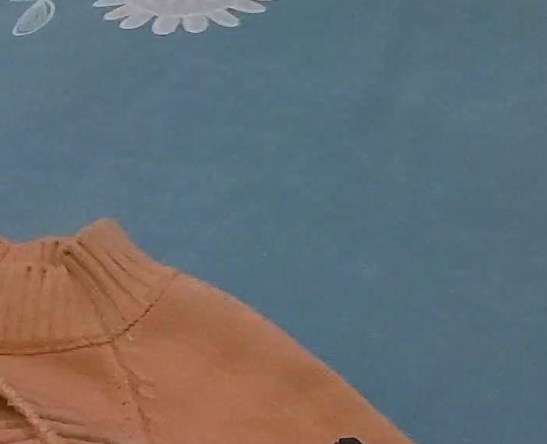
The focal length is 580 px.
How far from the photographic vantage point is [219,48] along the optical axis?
0.385 m

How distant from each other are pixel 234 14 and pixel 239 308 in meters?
0.273

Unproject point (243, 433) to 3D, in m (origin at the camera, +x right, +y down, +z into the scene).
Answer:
(-0.009, 0.069, 0.183)

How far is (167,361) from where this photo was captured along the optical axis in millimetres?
207

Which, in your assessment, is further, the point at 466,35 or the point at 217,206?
the point at 466,35

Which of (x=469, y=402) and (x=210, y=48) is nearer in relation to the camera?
(x=469, y=402)

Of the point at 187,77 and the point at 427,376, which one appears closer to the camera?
the point at 427,376

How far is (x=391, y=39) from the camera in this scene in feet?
1.261

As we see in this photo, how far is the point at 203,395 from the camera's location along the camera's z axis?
0.645 ft

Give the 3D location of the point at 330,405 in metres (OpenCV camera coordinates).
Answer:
(0.020, 0.061, 0.191)

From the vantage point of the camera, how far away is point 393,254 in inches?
10.01

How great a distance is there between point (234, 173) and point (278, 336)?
4.22 inches

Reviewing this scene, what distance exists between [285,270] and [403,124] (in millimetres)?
121

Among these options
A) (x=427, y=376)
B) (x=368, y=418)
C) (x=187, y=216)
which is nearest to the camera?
(x=368, y=418)

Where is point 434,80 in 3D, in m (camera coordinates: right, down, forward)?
(0.100, -0.089, 0.348)

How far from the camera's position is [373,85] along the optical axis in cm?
34.5

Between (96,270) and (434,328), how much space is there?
14.3 cm

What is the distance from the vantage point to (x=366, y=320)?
231 mm

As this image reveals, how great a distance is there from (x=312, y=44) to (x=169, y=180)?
15.4cm

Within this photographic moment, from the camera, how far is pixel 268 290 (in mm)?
243

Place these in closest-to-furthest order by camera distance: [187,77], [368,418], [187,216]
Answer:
[368,418] < [187,216] < [187,77]

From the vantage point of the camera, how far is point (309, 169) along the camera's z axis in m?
0.295

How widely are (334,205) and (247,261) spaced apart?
0.052 metres
